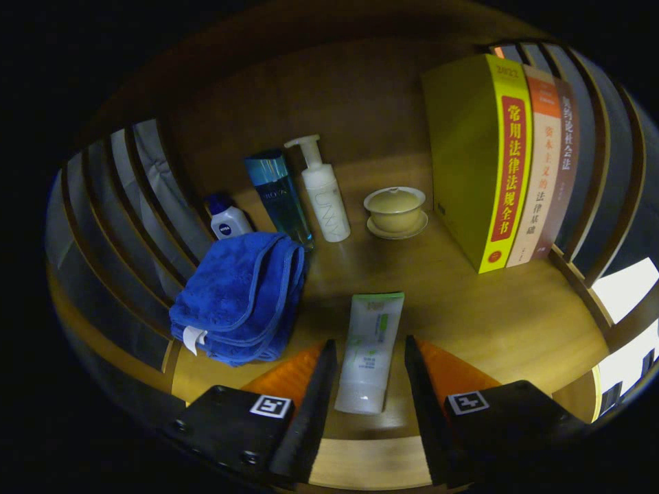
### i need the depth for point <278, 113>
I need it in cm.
25.0 centimeters

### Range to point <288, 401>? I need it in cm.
7.0 centimeters

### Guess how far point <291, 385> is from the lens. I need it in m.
0.088 meters

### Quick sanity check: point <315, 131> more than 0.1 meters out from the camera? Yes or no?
Yes

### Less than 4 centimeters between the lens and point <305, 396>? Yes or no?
No

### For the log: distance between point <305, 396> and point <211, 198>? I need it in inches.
14.0 inches

